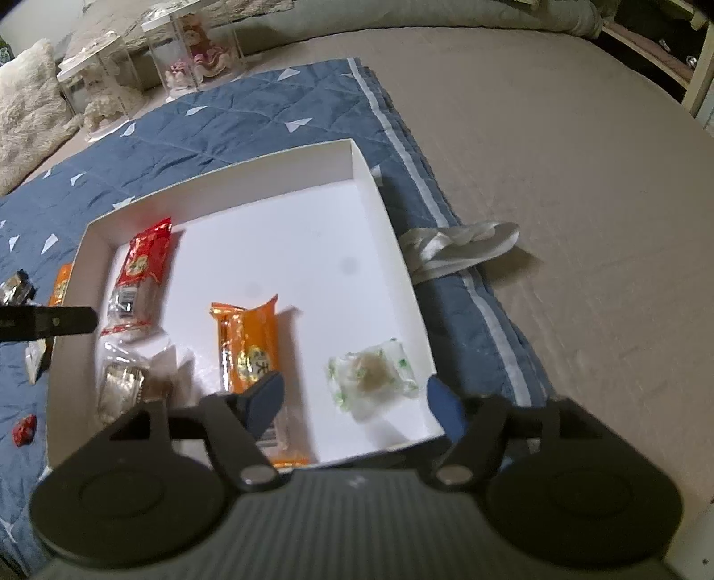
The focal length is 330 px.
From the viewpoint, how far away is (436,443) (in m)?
0.21

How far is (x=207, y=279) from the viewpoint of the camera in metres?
0.29

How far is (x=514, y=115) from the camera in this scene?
413 millimetres

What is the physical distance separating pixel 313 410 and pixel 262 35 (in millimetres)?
875

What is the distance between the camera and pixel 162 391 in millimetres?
222

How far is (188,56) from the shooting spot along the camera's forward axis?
18.19 inches

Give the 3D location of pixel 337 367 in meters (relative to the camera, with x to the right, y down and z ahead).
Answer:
(-0.014, 0.045, 0.228)

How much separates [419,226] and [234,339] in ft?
0.62

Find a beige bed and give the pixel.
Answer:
(557, 156)

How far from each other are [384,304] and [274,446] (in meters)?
0.14

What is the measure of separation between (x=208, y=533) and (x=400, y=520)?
0.03m

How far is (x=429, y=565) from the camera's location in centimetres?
3.5

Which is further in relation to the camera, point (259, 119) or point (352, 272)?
point (259, 119)

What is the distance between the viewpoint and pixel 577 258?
285 mm

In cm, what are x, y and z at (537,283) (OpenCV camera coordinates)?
(16.7, -1.9, 27.5)

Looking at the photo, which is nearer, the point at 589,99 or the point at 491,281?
the point at 491,281

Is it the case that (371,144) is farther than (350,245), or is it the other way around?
(371,144)

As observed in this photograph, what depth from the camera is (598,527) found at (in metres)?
0.03
